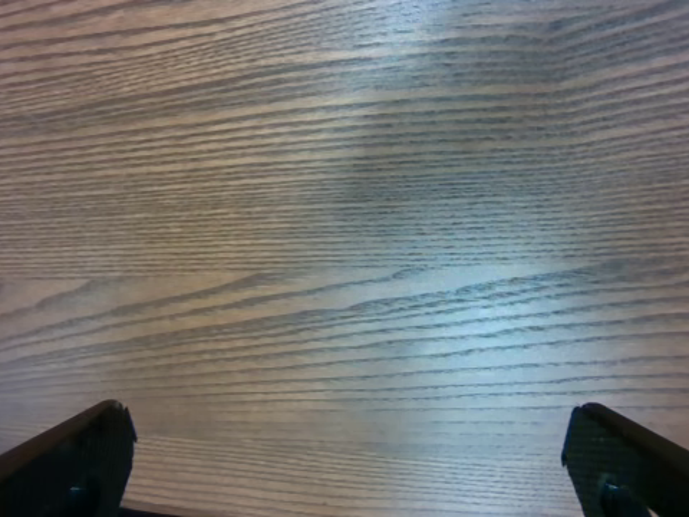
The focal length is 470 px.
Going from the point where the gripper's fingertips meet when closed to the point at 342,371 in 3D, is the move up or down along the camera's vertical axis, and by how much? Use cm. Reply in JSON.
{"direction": "down", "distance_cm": 2.5}

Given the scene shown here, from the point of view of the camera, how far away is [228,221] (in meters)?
0.222

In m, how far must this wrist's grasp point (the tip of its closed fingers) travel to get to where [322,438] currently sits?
0.192

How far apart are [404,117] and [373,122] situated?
12mm

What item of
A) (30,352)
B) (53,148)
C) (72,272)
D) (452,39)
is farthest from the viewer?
(30,352)

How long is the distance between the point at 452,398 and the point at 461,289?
6.4 centimetres

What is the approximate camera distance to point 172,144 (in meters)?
0.211

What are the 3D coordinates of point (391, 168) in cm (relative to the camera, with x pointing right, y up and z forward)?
(1.9, 3.7, 19.0)

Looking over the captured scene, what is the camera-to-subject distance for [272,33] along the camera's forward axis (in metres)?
0.178

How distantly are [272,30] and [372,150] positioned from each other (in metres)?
0.059

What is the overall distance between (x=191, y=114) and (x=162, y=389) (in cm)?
17.6

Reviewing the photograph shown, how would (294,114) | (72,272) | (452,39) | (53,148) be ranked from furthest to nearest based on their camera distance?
(72,272)
(53,148)
(294,114)
(452,39)

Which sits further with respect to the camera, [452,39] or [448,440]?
[448,440]

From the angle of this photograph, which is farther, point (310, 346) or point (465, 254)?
point (310, 346)

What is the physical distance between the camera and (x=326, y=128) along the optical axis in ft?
0.622

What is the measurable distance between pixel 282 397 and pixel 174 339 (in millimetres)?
70

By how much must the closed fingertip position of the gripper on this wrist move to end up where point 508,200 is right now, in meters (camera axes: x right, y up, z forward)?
(0.064, 0.058, 0.088)

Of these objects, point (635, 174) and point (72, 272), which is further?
point (72, 272)

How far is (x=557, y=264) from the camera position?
0.190 m

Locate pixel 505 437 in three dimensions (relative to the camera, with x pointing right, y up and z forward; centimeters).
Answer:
(8.3, -9.2, 23.7)

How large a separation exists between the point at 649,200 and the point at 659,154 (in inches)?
0.67

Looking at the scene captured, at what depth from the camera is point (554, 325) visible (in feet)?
0.664

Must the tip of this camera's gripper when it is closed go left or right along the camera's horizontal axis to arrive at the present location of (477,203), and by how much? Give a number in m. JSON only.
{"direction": "right", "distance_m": 0.053}

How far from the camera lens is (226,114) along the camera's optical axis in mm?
198

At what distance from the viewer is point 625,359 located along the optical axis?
20.1 centimetres

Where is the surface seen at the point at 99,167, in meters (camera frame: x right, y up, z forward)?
(-0.120, 0.045, 0.228)

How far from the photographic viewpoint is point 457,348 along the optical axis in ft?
0.723
